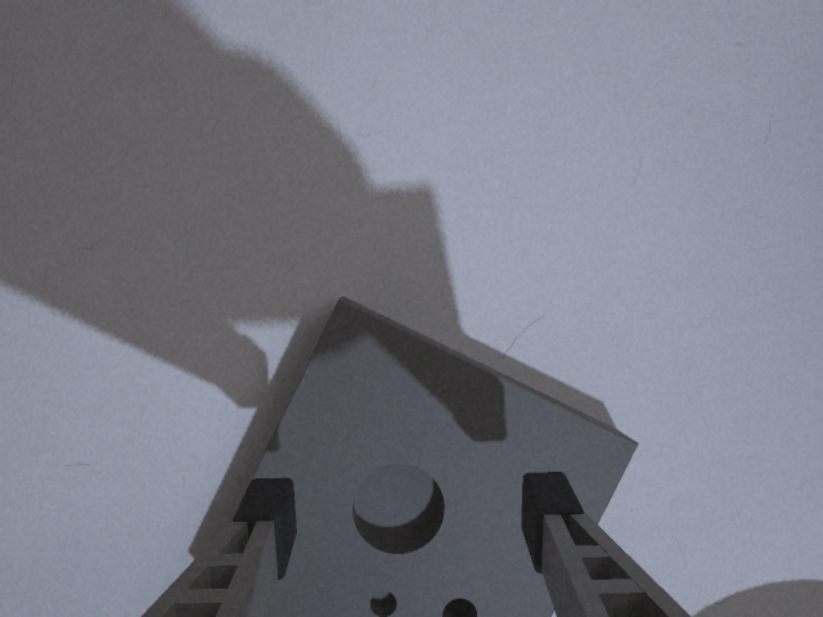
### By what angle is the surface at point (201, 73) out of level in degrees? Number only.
0

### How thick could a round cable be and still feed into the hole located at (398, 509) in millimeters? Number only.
23

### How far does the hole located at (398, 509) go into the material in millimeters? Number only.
8

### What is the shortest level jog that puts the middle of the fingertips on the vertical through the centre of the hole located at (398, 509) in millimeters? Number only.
10

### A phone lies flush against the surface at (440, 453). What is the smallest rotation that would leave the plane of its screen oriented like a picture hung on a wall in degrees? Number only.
90

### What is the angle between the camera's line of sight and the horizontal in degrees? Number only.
86

